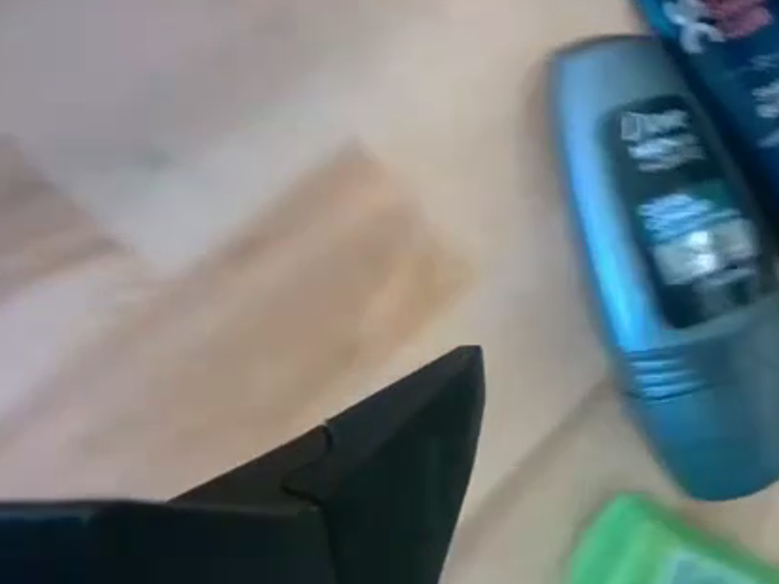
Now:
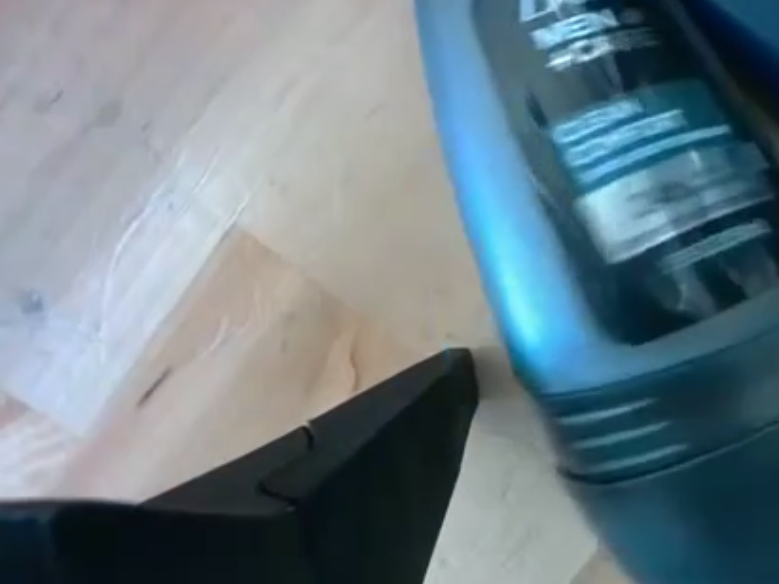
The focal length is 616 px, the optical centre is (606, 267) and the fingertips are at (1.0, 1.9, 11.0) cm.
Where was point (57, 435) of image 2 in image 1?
[148, 275]
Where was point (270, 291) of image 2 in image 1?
[368, 196]
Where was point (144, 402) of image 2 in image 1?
[233, 262]
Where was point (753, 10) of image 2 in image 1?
[726, 94]
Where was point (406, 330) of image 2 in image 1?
[475, 256]
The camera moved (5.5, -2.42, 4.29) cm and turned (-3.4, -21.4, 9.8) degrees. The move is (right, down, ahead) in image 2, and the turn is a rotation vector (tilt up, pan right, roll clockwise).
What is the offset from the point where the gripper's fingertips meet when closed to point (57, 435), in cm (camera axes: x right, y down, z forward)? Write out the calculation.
Same point in image 1: (148, 275)
Lens distortion: small
Corrected for the turn = (148, 275) rotated by (3.4, 21.4, -9.8) degrees = (441, 287)
Shift in x = 441 − 57 = 384 px
Pixels from centre = 441 − 606 = -165 px
Depth = (focal length × move right − pixels from centre × move ahead) ÷ shift = (616 × 5.5 − (-165) × 4.29) ÷ 384 = (3388 − (-707.85)) ÷ 384 = 4095.85 ÷ 384 = 10.7 cm
Right of the camera ≈ -9.7 cm
Down from the camera ≈ 3.0 cm
From the fingertips = (right, down, depth) − fingertips = (-9.7, 3.0, 10.7) − (1.0, 1.9, 11.0) = (-10.7, 1.1, -0.3) cm
Between the fingers? no
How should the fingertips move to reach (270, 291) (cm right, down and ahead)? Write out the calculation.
Same point in image 1: (368, 196)
Lens distortion: small
Corrected for the turn = (368, 196) rotated by (3.4, 21.4, -9.8) degrees = (596, 185)
Shift in x = 596 − 270 = 326 px
Pixels from centre = 596 − 606 = -10 px
Depth = (focal length × move right − pixels from centre × move ahead) ÷ shift = (616 × 5.5 − (-10) × 4.29) ÷ 326 = (3388 − (-42.9)) ÷ 326 = 3430.9 ÷ 326 = 10.5 cm
Right of the camera = (x − centre x) × depth ÷ focal length = (270 − 606) × 10.5 ÷ 616 = -5.7 cm
Down from the camera = (y − centre y) × depth ÷ focal length = (291 − 267) × 10.5 ÷ 616 = 0.4 cm
From the fingertips = (right, down, depth) − fingertips = (-5.7, 0.4, 10.5) − (1.0, 1.9, 11.0) = (-6.7, -1.5, -0.5) cm
Between the fingers? no
